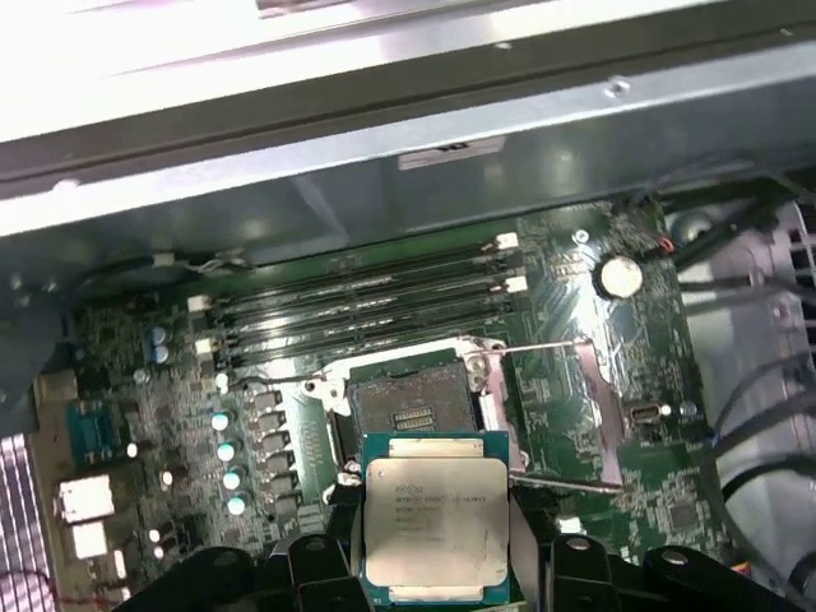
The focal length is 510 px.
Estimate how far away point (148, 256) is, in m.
0.202
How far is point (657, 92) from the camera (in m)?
0.103
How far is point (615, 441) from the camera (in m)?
0.249
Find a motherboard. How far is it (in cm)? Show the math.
Position in the image: (233, 389)
Edges: (65, 425), (697, 375)
Size in the image = sqrt((697 - 65)^2 + (425 - 375)^2) = 634 px
True size: about 30.8 cm
Distance = focal length * true size / size in the image = 510 * 30.8 / 634 = 24.8 cm
